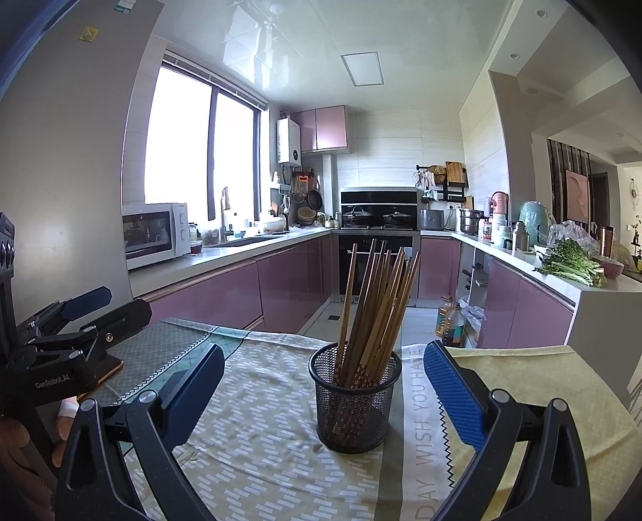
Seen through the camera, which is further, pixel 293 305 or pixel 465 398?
pixel 293 305

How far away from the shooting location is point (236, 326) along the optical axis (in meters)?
1.077

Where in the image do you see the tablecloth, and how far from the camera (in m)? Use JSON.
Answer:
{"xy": [257, 453], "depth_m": 0.208}

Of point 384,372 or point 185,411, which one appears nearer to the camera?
point 185,411

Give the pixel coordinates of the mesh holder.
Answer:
[355,405]

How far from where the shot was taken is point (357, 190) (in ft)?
8.845

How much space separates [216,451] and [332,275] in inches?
94.32

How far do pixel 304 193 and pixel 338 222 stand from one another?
54.7 cm

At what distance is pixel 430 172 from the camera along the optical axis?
2.446m

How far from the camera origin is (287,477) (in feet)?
0.588

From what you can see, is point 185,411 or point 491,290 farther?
point 491,290

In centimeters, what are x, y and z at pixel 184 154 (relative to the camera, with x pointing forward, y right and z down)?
(139.1, -97.7, -87.2)

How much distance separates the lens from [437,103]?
206.7cm

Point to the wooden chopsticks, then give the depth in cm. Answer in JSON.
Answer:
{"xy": [375, 308], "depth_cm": 26.2}

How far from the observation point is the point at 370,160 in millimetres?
2685

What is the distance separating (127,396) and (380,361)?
368 mm

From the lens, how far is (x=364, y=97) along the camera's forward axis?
2153 mm

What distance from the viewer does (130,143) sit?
0.834 m

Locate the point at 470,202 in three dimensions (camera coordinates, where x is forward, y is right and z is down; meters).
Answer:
(2.274, 1.626, -0.828)

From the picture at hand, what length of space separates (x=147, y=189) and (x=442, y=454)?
168.6 cm
